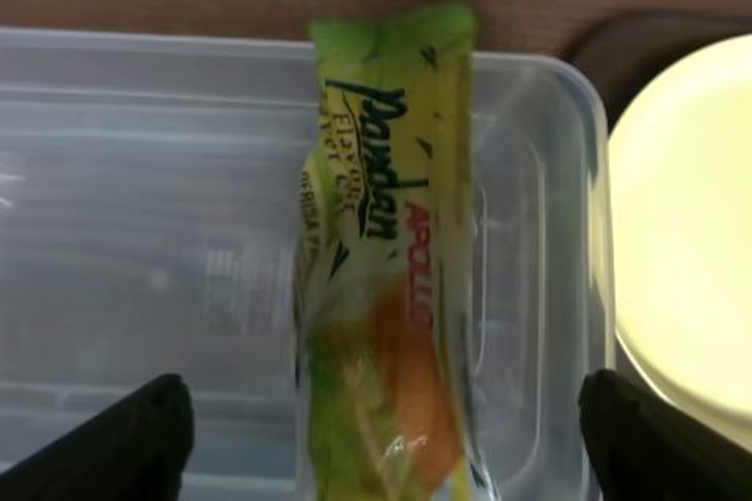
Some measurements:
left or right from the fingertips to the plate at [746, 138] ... Right.
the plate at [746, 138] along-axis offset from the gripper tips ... 0.158 m.
